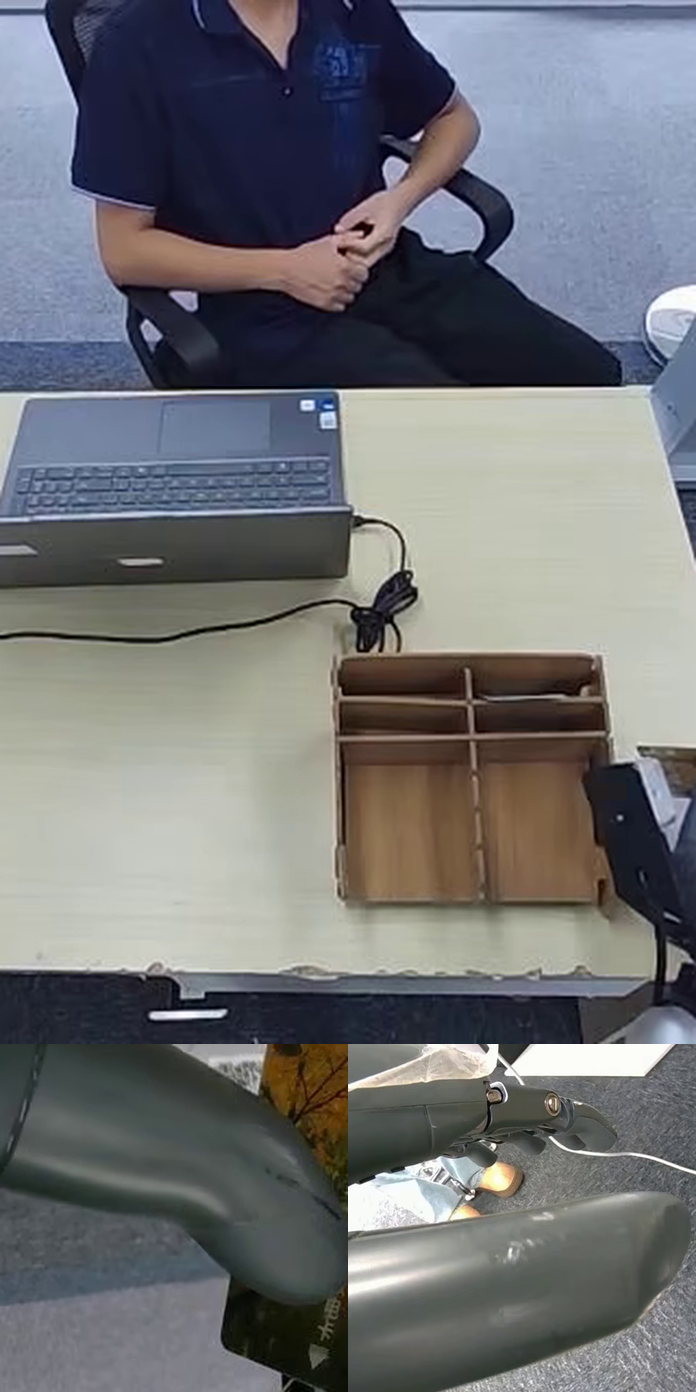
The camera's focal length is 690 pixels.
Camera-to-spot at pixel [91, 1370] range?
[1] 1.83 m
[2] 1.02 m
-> [1] 1.83 m
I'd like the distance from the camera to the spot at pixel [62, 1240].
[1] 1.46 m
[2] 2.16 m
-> [1] 1.46 m
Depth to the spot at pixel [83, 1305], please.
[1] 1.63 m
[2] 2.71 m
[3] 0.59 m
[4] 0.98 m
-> [1] 1.63 m
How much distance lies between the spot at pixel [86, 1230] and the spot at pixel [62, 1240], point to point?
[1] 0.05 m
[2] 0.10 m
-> [1] 0.05 m
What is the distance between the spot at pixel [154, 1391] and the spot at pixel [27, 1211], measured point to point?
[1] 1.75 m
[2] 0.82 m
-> [2] 0.82 m
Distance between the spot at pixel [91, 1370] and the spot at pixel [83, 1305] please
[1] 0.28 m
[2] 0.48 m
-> [1] 0.28 m
